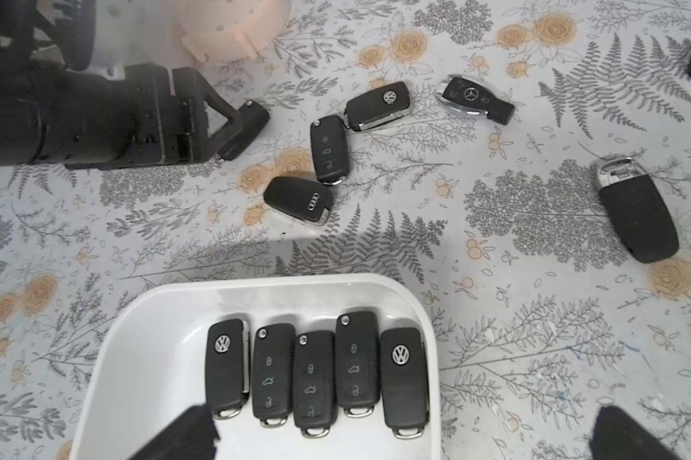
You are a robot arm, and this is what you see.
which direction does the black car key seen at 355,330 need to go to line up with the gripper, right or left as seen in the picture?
Right.
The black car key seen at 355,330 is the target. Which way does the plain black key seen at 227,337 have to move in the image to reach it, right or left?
Right.
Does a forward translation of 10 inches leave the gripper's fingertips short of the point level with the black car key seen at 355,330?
No.
